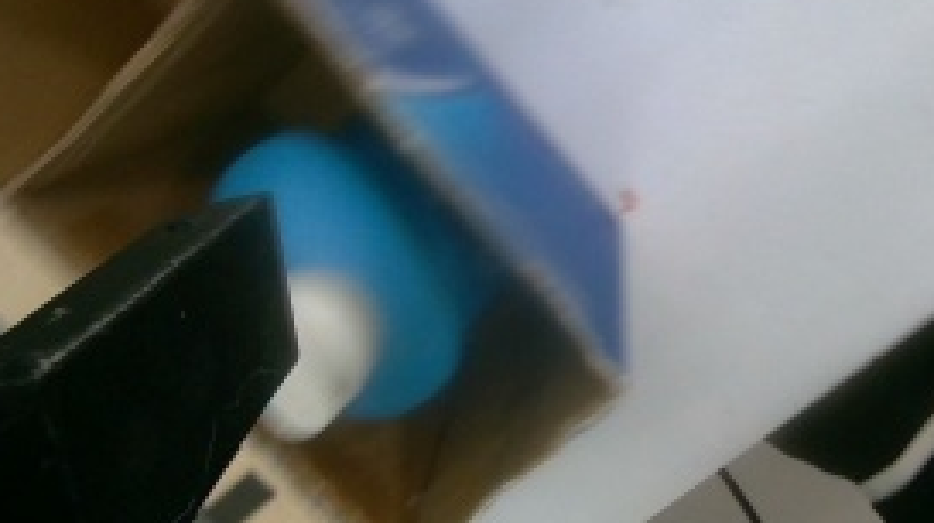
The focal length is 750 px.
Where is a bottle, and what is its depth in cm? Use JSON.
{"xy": [388, 268], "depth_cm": 19.1}
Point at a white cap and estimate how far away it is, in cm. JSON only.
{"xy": [333, 312], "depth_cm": 16.9}
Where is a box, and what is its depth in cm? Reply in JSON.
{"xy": [118, 18], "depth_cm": 29.4}
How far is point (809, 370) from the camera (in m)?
0.38
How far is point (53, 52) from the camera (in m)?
0.25
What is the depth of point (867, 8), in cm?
33.4
